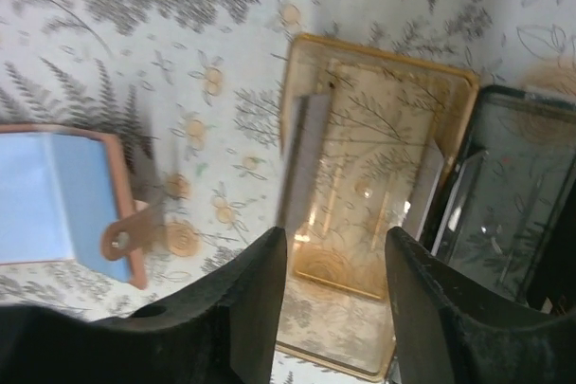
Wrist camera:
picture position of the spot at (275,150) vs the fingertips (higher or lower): Higher.
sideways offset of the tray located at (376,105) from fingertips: Right by 0.02 m.
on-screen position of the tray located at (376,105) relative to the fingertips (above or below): Above.
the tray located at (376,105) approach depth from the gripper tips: 0.11 m.
